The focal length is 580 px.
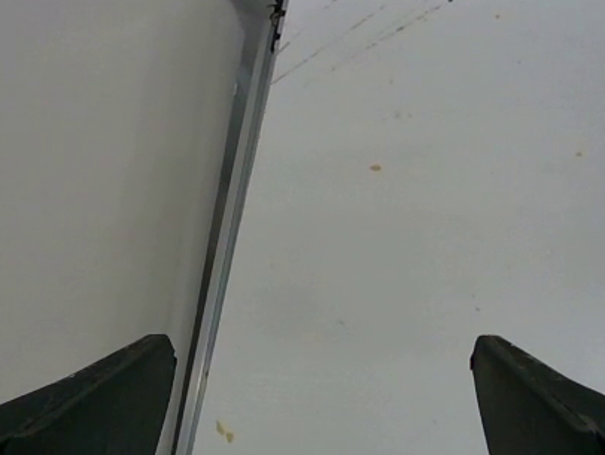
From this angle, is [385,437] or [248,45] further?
[248,45]

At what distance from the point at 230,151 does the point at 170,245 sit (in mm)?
125

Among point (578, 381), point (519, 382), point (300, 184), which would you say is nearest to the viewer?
point (519, 382)

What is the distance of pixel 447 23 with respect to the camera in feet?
1.644

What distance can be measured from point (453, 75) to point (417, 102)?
0.036 meters

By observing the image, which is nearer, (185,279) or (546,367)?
(546,367)

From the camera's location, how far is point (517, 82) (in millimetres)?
448

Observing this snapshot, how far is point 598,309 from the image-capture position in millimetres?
352

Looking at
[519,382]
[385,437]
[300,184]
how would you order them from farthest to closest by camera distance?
[300,184], [385,437], [519,382]

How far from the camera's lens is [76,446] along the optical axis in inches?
3.75

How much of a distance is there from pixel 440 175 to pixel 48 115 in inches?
10.79

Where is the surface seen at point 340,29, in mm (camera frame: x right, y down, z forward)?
(36, -179, 546)

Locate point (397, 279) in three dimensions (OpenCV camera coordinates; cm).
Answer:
(6.9, 3.8, 41.6)

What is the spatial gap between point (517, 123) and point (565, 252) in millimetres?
112

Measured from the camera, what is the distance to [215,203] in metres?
0.574

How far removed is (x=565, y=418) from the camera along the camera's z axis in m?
0.085

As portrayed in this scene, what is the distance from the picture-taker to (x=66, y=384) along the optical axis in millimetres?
107

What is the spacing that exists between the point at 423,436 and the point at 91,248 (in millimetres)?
265

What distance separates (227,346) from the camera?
44.8 centimetres

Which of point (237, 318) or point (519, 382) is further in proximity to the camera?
point (237, 318)

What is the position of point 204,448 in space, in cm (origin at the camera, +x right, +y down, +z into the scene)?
(-7.1, 16.0, 41.7)

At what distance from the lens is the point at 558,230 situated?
385 millimetres

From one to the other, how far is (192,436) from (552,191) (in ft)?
1.040
